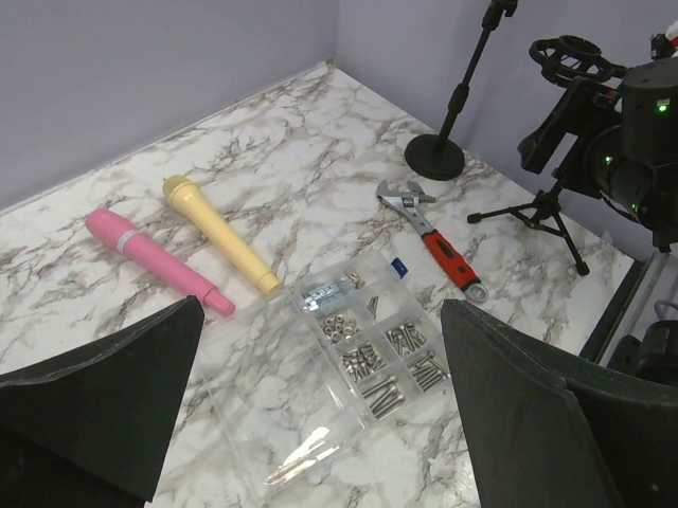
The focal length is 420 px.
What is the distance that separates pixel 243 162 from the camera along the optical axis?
2.272 feet

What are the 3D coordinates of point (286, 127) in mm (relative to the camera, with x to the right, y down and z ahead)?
(-101, -241, 758)

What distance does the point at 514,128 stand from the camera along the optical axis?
29.29 inches

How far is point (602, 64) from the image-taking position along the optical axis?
0.50m

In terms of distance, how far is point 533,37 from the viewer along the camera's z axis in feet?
2.10

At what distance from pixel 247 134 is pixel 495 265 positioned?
18.69 inches

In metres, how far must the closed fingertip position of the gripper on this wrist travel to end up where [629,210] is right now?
0.32

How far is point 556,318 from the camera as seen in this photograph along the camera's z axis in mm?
595

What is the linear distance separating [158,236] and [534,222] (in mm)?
588

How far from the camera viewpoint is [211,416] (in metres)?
0.46

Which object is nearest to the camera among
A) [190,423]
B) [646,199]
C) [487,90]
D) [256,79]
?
[646,199]

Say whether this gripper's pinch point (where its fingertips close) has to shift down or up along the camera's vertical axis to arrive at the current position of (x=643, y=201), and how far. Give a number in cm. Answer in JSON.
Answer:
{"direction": "up", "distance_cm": 6.5}

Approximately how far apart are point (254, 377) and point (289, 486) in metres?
0.12

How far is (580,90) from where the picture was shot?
1.287 ft

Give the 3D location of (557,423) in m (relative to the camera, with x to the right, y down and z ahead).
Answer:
(0.038, 0.029, 0.073)

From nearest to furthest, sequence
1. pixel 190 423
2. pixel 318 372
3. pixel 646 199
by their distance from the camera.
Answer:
1. pixel 646 199
2. pixel 190 423
3. pixel 318 372

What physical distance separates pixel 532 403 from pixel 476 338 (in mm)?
32

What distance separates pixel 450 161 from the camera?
74.0 cm

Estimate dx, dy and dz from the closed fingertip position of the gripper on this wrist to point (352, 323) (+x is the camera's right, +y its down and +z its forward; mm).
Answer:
(20, 65, 391)

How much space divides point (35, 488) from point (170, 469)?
0.42m

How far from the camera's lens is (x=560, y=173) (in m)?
0.43

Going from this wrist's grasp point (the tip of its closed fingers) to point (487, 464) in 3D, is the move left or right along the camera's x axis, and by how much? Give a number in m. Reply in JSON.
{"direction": "right", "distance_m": 0.044}

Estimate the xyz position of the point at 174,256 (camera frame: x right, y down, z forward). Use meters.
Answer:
(-0.221, -0.003, 0.544)

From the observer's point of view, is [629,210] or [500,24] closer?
[629,210]

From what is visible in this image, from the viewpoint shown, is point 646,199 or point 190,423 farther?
point 190,423

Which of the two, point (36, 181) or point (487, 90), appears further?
point (487, 90)

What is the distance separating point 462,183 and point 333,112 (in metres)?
0.28
